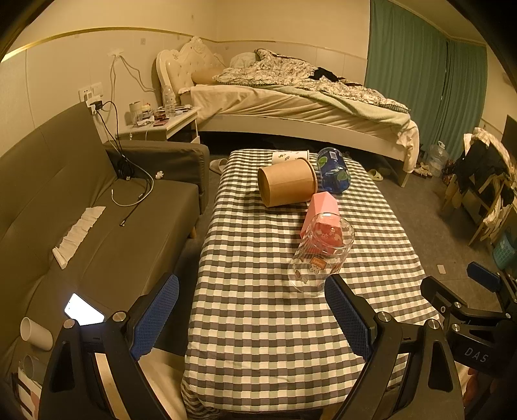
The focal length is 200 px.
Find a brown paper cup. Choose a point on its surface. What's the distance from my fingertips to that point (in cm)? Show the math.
Where the fingertips would meet: pixel (250, 273), depth ≈ 13.1 cm
Brown paper cup: pixel (286, 181), depth ≈ 32.7 cm
Ahead = object depth - fingertip depth = 32.7 - 13.1 = 19.6 cm
Right of the fingertips ≈ 6.0 cm
Down from the fingertips ≈ -10.2 cm
Straight-line distance = sqrt(ahead^2 + right^2 + down^2) = sqrt(19.6^2 + 6.0^2 + (-10.2)^2) = 22.9 cm
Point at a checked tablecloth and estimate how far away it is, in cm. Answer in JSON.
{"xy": [258, 323], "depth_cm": 22.1}
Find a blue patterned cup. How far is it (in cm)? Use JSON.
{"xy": [333, 170], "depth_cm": 38.0}
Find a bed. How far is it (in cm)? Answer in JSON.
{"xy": [291, 100], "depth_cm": 118.9}
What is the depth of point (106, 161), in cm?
74.2
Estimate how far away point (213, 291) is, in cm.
25.1
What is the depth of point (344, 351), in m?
0.19
